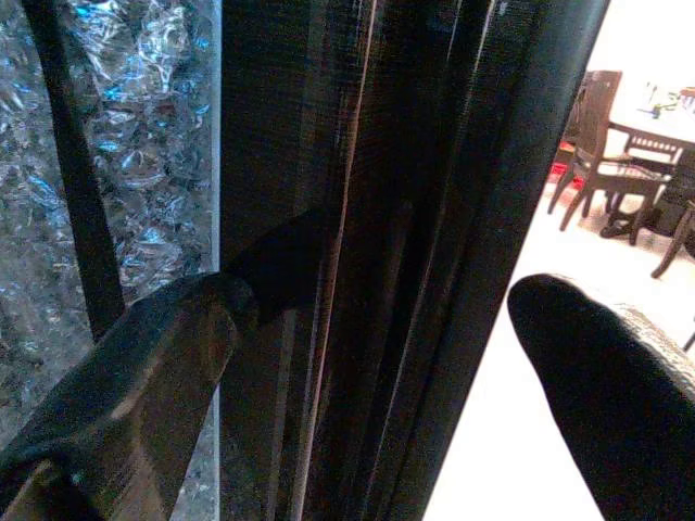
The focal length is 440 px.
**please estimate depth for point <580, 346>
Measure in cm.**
7.8 cm.

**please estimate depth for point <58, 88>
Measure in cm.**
8.4 cm.

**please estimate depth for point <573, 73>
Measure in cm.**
8.6 cm.

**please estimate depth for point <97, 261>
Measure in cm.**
10.4 cm.

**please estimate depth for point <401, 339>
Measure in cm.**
12.2 cm.

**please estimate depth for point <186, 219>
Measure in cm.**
10.1 cm.

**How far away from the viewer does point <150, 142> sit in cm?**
9.1 cm.

